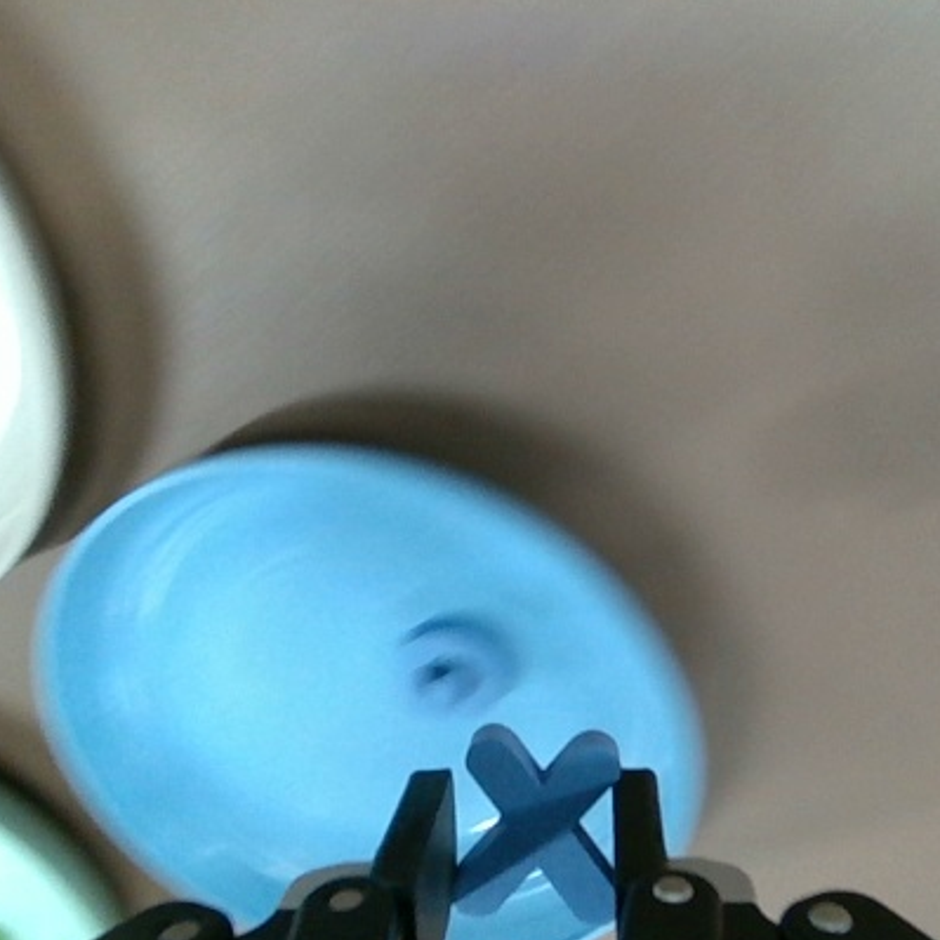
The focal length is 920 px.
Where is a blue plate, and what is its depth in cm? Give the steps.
Position in the image: (286, 630)
Opposite edges: (46, 721), (646, 619)
Apparent span = √((646 − 46)² + (721 − 619)²) = 609 px
Actual span ≈ 18.8 cm
Distance from the camera = focal length × actual span ÷ apparent span = 920 × 18.8 ÷ 609 = 28.4 cm
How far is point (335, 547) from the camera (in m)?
0.253
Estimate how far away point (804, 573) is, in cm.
24.8
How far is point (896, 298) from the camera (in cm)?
21.1
